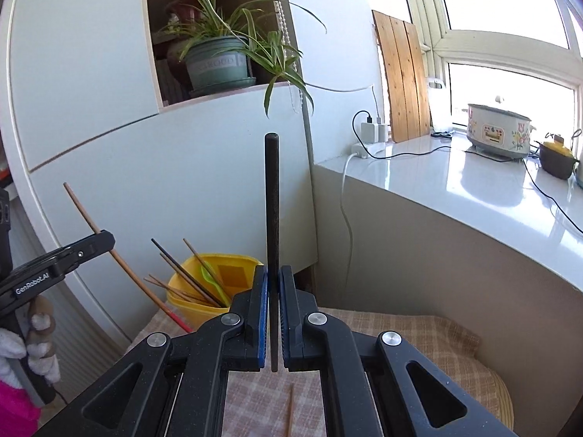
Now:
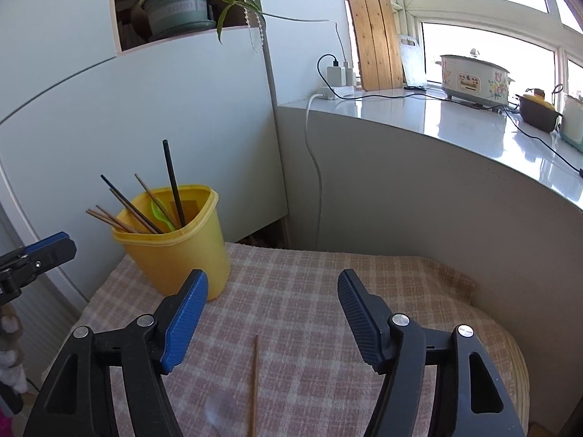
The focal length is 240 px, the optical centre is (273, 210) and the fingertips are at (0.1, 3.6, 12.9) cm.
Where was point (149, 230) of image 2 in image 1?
[200, 294]
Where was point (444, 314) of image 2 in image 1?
[448, 369]
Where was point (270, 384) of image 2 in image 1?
[302, 422]
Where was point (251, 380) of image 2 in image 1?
[286, 418]
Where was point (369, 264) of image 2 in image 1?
[390, 323]
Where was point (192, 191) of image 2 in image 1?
[239, 260]
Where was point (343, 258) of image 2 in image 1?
[368, 318]
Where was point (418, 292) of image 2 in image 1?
[428, 350]
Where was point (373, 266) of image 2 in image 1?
[393, 326]
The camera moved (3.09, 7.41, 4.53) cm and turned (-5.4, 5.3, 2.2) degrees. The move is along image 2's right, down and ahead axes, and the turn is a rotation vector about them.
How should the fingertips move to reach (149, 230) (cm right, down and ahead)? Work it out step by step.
In image 1: (200, 294)
Lens distortion: too large to triangulate
Depth by eye ≈ 31.1 cm
Right of the camera ≈ -17.8 cm
Down from the camera ≈ 2.8 cm
Offset = (right, down, depth) - fingertips = (-17.8, 2.8, 31.1) - (0.1, 3.6, 12.9) = (-17.9, -0.8, 18.2) cm
Would the fingertips close on that exact spot? no
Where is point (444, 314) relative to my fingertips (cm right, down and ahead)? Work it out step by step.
In image 1: (448, 369)
Lens distortion: too large to triangulate
Depth by eye ≈ 23.2 cm
Right of the camera ≈ 22.3 cm
Down from the camera ≈ 13.6 cm
Offset = (right, down, depth) - fingertips = (22.3, 13.6, 23.2) - (0.1, 3.6, 12.9) = (22.2, 10.0, 10.3) cm
Would the fingertips close on that exact spot? no
